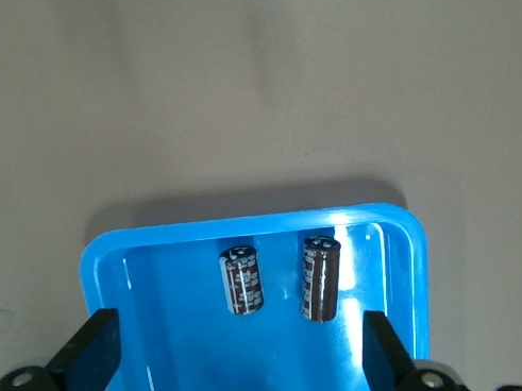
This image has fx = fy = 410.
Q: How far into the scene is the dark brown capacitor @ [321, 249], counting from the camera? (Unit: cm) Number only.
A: 31.0
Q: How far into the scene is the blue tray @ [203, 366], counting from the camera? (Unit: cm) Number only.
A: 36.6
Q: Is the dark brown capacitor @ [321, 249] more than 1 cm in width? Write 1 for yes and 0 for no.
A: 1
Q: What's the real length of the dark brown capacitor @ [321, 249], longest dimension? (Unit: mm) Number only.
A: 66
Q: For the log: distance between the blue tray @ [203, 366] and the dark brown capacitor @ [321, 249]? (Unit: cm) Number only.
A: 16.1
